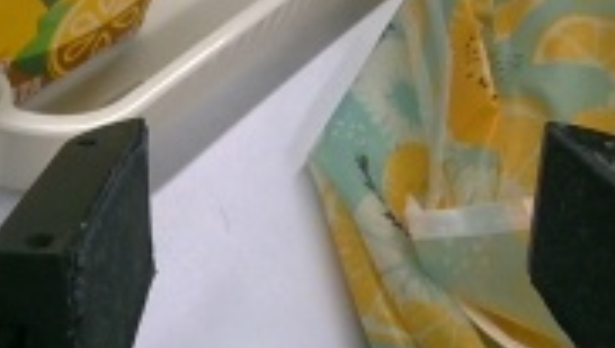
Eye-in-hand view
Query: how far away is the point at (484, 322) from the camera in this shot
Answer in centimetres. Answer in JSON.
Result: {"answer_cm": 17.5}
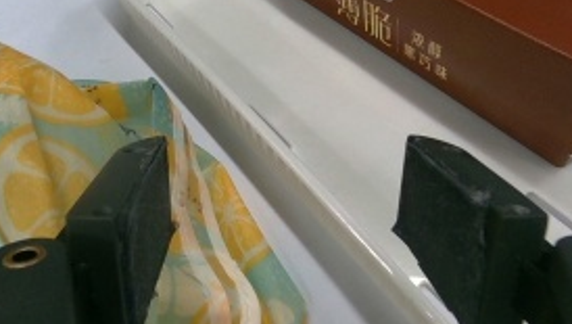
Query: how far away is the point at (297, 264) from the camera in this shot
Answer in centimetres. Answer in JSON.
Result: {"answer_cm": 18.3}
